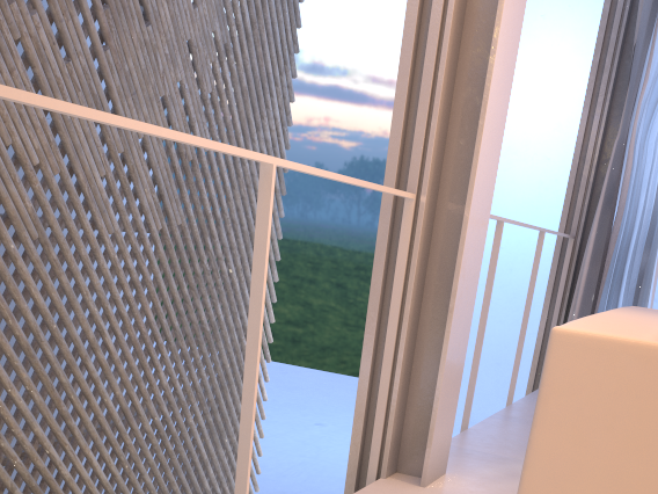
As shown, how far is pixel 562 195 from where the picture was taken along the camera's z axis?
9.72m

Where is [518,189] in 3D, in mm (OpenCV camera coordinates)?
(1767, -481, 9871)

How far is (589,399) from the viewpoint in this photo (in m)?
1.17

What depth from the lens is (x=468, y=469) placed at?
1.97 metres

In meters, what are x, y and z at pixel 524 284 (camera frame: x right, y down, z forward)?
(1.87, 0.34, 9.80)

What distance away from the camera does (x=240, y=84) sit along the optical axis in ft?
16.9

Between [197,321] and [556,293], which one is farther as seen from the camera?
[197,321]

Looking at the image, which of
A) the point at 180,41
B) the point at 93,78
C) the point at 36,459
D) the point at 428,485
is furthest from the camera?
the point at 180,41

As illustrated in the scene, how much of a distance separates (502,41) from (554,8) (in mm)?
8390

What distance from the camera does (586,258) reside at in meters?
3.39

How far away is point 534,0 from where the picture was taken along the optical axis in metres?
9.90

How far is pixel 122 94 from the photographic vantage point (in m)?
3.96

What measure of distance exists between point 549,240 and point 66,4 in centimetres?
682

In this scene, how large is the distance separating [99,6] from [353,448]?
2.38 metres

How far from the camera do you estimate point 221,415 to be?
17.7 feet

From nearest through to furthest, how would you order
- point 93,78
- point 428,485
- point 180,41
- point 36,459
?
point 428,485, point 36,459, point 93,78, point 180,41

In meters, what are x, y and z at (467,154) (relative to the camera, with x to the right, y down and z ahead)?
(0.24, -0.14, 1.83)

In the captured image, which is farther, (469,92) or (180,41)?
(180,41)

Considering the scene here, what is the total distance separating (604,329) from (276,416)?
8.64 meters

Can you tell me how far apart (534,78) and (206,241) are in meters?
5.74

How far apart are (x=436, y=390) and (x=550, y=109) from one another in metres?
8.35

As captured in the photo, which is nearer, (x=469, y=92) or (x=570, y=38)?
(x=469, y=92)

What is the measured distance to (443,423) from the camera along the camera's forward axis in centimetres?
181
